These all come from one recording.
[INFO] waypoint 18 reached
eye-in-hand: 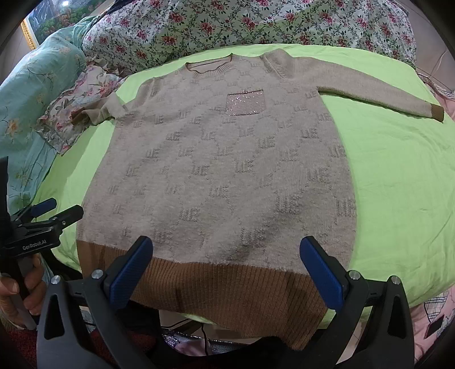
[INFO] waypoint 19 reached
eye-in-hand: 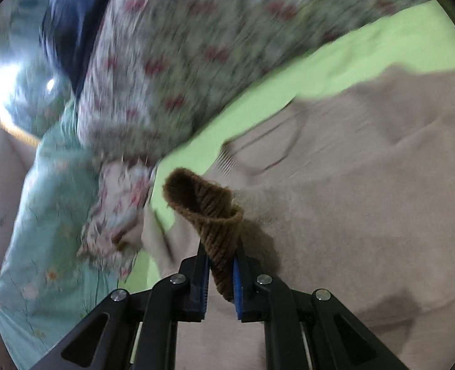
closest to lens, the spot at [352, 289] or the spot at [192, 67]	spot at [352, 289]
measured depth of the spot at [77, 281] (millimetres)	461
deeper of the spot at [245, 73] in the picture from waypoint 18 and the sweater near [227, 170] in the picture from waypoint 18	spot at [245, 73] in the picture from waypoint 18
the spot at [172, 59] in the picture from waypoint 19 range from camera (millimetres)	303
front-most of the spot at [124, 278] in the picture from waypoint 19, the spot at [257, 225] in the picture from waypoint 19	spot at [257, 225] in the picture from waypoint 19
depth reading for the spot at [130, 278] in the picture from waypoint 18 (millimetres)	73
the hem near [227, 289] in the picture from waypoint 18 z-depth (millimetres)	152
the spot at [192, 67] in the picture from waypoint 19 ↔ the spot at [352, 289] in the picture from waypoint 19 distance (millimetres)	421
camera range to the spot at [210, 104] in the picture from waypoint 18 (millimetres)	333
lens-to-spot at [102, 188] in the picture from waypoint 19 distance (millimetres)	580
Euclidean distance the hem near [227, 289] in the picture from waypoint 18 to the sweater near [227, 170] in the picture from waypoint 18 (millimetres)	154
